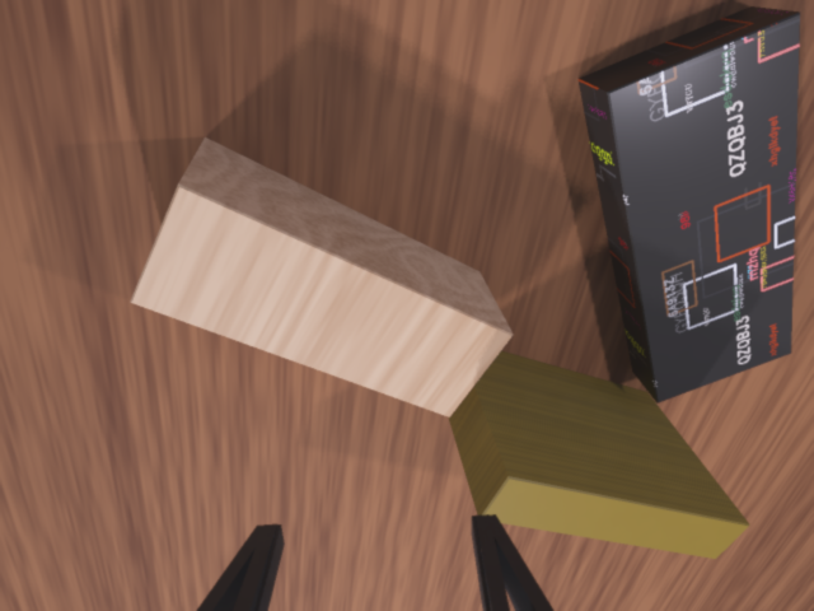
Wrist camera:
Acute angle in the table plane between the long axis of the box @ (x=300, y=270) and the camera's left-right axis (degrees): 31 degrees
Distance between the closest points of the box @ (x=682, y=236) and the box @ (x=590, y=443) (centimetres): 1.2 cm
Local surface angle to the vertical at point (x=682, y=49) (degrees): 0 degrees
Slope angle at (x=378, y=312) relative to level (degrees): 0 degrees
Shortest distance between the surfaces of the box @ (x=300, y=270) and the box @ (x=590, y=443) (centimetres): 1.3 cm
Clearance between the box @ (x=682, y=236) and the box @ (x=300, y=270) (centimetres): 7.7 cm
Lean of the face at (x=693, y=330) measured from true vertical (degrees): 90 degrees
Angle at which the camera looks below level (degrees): 57 degrees
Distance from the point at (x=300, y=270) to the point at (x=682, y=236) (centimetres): 20.1 cm
